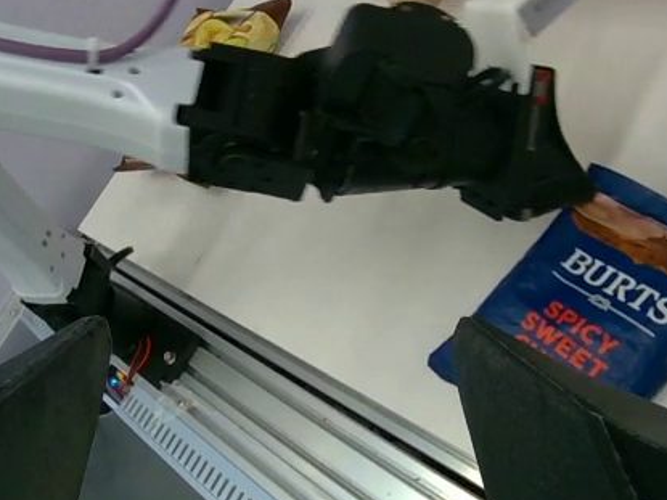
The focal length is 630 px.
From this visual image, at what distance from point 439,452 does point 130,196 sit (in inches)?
22.69

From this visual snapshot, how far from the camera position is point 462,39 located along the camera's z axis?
1.077 feet

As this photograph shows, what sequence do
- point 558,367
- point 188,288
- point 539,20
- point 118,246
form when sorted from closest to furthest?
1. point 558,367
2. point 539,20
3. point 188,288
4. point 118,246

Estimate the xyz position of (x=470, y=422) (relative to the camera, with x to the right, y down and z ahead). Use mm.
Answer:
(30, 37, 140)

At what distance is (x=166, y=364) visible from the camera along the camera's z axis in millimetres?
657

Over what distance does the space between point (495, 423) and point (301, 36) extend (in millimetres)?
785

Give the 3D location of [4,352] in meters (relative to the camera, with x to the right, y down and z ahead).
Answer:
(-0.461, 0.144, 0.846)

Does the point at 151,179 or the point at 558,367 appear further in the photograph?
the point at 151,179

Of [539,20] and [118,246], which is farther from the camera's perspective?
[118,246]

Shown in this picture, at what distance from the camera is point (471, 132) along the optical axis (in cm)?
39.4

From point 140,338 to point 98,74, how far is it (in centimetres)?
39.8

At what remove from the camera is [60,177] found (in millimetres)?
909

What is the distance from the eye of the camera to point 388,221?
1.994 ft

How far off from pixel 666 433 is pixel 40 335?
2.807 feet

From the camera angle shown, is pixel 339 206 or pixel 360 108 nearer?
pixel 360 108

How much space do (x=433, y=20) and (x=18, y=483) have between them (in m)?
0.297

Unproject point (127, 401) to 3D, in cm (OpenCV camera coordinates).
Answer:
(-22.4, 16.5, 67.1)

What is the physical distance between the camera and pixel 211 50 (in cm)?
36.9

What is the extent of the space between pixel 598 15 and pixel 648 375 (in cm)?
35.3

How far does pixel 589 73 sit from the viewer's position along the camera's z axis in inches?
22.57

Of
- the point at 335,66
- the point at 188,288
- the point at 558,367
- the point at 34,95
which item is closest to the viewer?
the point at 558,367

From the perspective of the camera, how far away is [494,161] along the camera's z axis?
409mm

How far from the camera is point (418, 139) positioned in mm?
360
